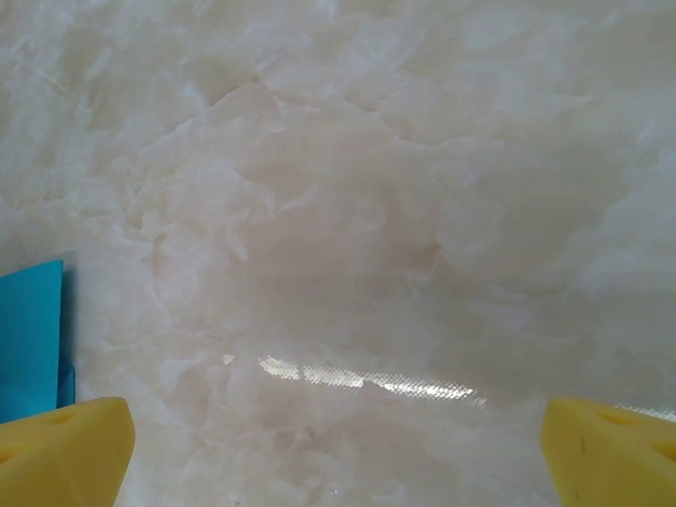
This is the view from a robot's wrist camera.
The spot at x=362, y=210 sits 181 mm from the camera.
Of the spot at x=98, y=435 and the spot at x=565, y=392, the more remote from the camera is the spot at x=565, y=392.
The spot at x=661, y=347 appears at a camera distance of 134 mm.
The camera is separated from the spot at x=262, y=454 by 170 mm.
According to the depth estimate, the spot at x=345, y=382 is 166 mm from the camera.
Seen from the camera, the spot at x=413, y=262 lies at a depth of 168 mm.
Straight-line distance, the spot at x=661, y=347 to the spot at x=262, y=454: 148 mm.
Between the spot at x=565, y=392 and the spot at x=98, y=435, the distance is 136 mm.
